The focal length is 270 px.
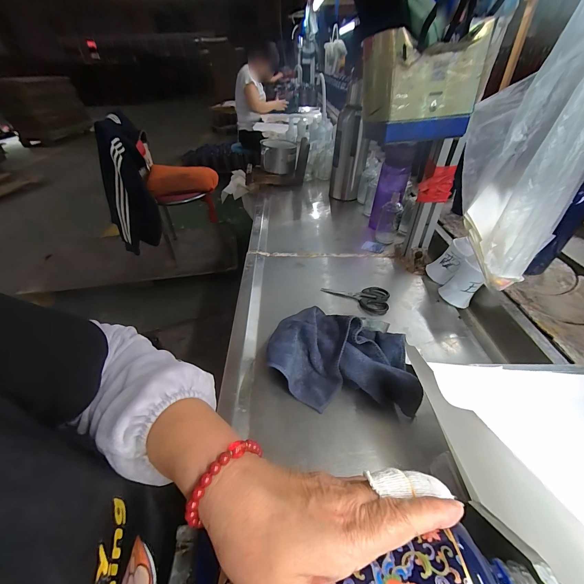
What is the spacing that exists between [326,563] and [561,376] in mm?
376

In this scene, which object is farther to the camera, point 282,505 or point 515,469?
point 515,469

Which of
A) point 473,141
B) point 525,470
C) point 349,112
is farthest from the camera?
point 349,112

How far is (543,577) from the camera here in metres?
0.16

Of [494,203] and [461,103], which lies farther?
[461,103]

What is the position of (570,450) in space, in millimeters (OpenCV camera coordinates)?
(294, 167, 288)

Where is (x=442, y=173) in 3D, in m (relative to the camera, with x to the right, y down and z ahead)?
(0.288, -0.226, 0.520)

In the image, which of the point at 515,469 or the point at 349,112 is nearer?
the point at 515,469

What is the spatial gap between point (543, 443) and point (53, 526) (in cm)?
42.8

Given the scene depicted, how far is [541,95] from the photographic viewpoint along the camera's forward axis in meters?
0.26

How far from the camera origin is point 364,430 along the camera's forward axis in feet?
1.19

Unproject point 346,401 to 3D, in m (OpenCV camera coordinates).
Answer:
(0.076, 0.152, 0.378)

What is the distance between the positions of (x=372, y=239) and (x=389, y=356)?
41.2 centimetres

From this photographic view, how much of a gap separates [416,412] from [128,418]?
334 millimetres

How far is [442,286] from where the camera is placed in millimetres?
566

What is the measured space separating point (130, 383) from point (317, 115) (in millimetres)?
2793

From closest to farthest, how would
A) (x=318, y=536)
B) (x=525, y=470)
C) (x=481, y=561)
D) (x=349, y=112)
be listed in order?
1. (x=318, y=536)
2. (x=481, y=561)
3. (x=525, y=470)
4. (x=349, y=112)

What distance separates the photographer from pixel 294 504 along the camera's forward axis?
16.4 cm

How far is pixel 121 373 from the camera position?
24.9cm

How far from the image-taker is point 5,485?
5.89 inches

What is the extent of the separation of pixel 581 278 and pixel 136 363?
795 millimetres

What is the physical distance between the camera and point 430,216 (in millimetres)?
582

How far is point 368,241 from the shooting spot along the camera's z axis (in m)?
0.72
